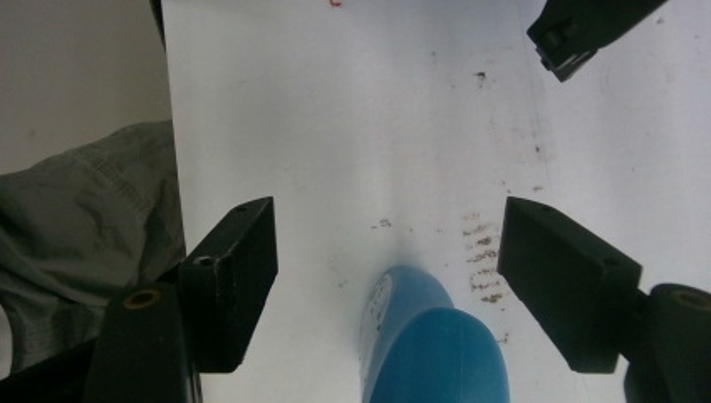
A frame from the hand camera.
[request] Tell me the distance between the camera and the spot at pixel <342, 68>. A rough figure will do. Spell it out.
[reply] Thirty centimetres
[request] Tell me the distance between the camera and the bottle located at <431, 348>. A rough figure will do. Spell it out.
[reply] Thirteen centimetres
[request] Tell me the distance between the camera and the spot at pixel <118, 93>. A rough figure will do. Spell it out.
[reply] One hundred one centimetres
